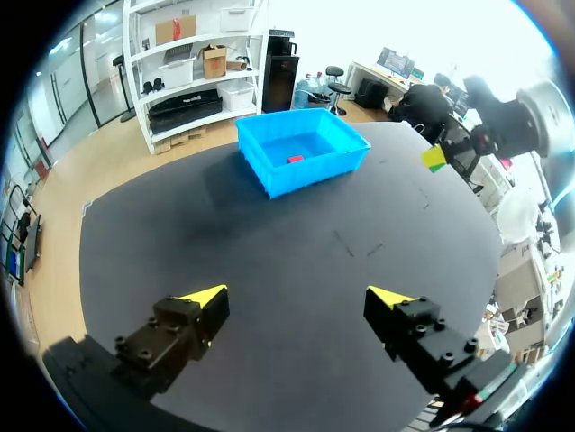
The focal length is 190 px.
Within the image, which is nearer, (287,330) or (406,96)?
(287,330)

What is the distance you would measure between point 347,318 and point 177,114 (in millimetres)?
1818

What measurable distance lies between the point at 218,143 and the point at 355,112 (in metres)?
1.893

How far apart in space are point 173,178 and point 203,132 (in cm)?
150.2

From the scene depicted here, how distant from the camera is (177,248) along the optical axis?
254mm

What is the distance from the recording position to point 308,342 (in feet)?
0.672

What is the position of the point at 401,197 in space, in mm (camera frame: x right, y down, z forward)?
(256, -42, 371)

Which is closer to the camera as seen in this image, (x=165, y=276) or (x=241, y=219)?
(x=165, y=276)

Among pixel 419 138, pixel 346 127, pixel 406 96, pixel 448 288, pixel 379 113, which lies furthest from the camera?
pixel 379 113

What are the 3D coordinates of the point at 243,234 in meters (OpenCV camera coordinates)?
(-0.066, 0.027, 0.282)

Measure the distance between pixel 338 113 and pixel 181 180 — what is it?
7.692 feet

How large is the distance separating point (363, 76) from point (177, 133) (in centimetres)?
258.6

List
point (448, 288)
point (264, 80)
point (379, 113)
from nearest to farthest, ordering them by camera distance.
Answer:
point (448, 288) → point (264, 80) → point (379, 113)

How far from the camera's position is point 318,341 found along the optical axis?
0.206m

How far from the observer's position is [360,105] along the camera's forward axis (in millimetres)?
2404

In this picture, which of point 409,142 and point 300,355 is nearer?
point 300,355

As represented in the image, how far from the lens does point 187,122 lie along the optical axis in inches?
55.00

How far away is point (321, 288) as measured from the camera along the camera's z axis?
0.249 meters

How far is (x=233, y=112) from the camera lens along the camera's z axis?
1562 millimetres

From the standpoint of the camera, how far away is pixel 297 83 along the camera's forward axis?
180.0 centimetres

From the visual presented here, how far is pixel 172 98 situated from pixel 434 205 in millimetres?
2062

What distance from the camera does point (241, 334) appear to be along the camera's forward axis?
20.3 centimetres

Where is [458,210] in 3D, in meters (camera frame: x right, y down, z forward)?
(0.506, -0.020, 0.394)
